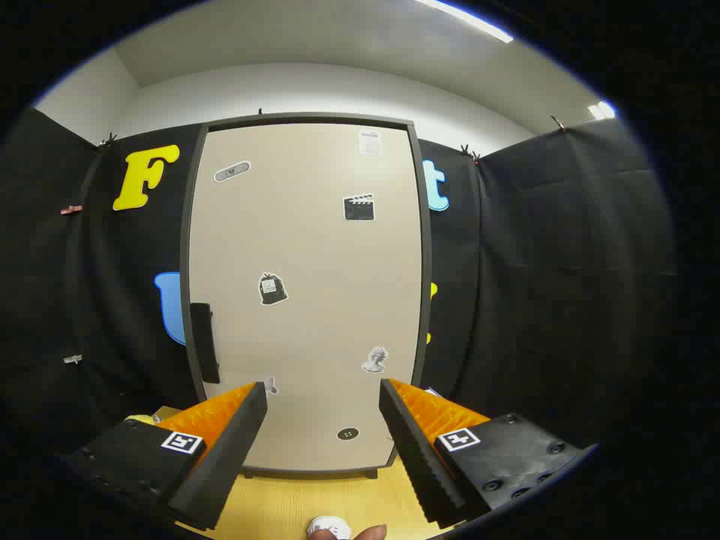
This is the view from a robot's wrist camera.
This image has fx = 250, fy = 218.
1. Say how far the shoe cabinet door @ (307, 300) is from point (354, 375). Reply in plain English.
Straight-line distance, the shoe cabinet door @ (307, 300) to point (354, 375): 0.157 m.
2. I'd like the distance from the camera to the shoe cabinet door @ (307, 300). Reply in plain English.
The z-distance from the camera to the shoe cabinet door @ (307, 300) is 0.342 m.
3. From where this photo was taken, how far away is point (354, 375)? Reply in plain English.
Point (354, 375) sits 0.354 m from the camera.
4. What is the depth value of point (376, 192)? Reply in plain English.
The z-distance from the camera to point (376, 192) is 0.363 m.
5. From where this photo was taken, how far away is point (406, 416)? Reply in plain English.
The distance between the lens and point (406, 416) is 0.098 m.
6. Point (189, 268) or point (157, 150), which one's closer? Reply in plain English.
The nearer to the camera, of point (157, 150) and point (189, 268), is point (189, 268).
